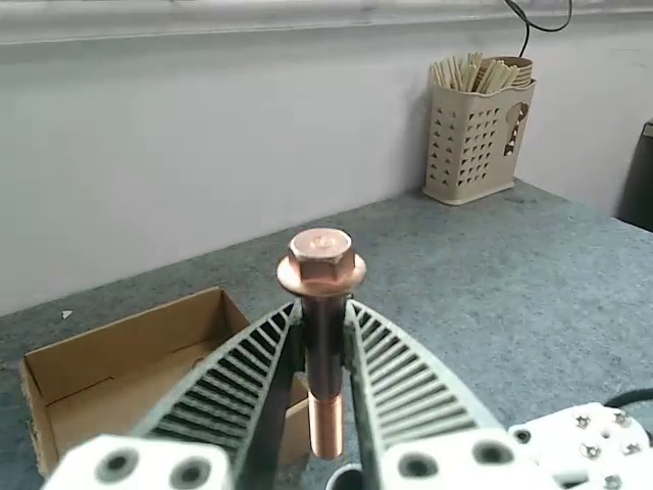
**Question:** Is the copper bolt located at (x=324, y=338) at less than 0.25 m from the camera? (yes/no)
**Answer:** Yes.

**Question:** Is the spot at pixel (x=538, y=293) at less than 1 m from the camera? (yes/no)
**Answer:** Yes.

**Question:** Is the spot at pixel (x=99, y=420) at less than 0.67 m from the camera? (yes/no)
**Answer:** Yes.

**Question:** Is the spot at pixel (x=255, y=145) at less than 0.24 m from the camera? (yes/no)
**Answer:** No.

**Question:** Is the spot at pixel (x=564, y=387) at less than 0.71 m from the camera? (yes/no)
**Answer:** Yes.

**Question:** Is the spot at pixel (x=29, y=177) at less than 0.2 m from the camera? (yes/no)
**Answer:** No.

